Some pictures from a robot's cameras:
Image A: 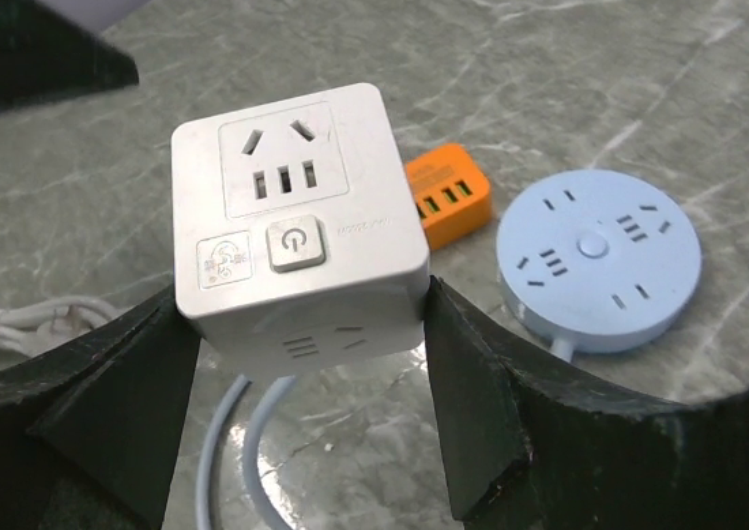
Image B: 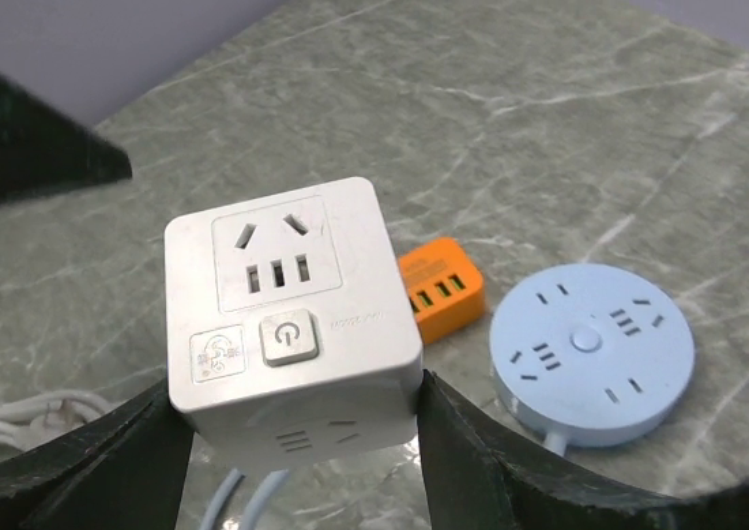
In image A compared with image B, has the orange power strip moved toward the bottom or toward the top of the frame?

Toward the top.

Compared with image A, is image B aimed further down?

No.

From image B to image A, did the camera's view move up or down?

Down.

